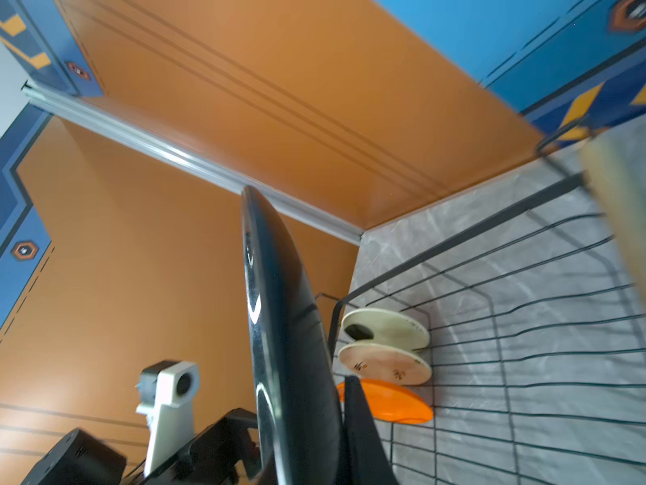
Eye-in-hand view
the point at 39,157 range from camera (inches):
26.4
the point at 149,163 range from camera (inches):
29.7
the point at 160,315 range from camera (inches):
28.3
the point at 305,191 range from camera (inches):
31.2
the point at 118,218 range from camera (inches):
28.1
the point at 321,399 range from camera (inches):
2.8
